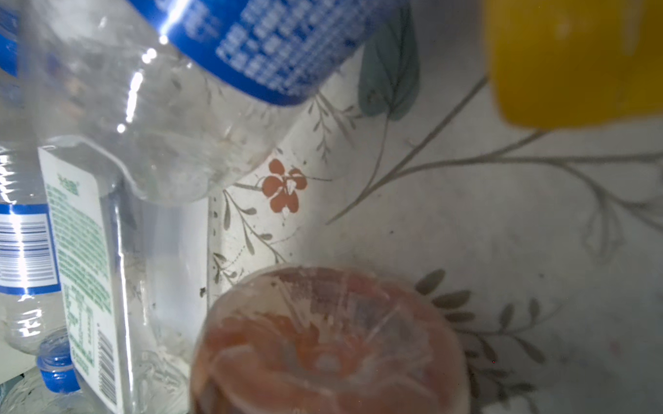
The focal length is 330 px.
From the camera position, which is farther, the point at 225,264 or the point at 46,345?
the point at 46,345

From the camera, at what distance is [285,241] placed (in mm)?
115

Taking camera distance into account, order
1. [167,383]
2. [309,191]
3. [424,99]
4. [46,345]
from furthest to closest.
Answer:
[46,345] > [167,383] > [309,191] > [424,99]

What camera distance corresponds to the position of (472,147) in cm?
7.7

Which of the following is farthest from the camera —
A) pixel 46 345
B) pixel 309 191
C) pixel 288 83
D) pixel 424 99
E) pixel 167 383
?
pixel 46 345

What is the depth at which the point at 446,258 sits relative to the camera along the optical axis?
0.084m

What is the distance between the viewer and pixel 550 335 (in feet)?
0.241

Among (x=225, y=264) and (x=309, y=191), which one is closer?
(x=309, y=191)

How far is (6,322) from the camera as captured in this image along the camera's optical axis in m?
0.149

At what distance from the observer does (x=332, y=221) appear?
0.102 meters

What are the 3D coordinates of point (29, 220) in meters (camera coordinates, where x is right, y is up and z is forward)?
(-0.130, -0.006, 0.136)

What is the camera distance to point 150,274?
0.373ft

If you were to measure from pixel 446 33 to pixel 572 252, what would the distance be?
5.2cm

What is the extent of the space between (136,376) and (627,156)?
0.154 m

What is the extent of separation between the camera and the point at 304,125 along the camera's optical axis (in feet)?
0.338

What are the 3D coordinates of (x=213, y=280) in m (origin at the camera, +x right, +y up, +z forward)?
(-0.053, -0.031, 0.142)

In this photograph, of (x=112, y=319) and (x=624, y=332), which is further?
(x=112, y=319)

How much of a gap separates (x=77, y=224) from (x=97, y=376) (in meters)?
0.061

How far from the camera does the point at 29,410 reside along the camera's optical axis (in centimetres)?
17.7

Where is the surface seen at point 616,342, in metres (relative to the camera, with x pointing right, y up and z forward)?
(0.058, -0.026, 0.067)

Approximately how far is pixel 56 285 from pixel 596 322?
0.652 ft

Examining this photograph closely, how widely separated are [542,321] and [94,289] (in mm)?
144

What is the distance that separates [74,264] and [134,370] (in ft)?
0.158
